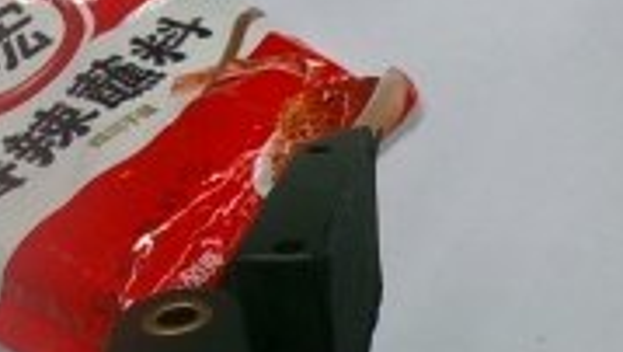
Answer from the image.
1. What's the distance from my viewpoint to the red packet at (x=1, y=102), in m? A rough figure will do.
Roughly 0.29 meters from the viewpoint.
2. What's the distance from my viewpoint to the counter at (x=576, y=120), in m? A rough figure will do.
Roughly 0.27 meters from the viewpoint.
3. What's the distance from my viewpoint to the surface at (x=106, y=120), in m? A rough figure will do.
Roughly 0.27 meters from the viewpoint.
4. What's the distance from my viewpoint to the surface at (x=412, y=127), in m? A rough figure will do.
Roughly 0.27 meters from the viewpoint.
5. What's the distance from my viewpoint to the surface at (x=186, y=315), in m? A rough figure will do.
Roughly 0.08 meters from the viewpoint.
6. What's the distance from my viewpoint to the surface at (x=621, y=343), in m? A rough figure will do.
Roughly 0.22 meters from the viewpoint.
